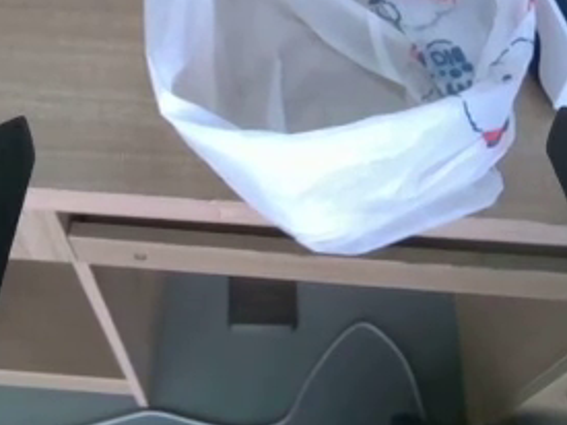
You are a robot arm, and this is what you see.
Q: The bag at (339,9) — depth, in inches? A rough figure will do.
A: about 19 in
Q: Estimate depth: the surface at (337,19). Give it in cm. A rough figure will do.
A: about 49 cm
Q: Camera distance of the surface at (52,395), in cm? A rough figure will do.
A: about 100 cm
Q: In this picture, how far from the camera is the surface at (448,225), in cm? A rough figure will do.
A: about 43 cm
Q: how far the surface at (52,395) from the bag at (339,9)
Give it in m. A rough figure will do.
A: about 0.75 m
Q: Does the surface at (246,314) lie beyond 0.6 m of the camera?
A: yes
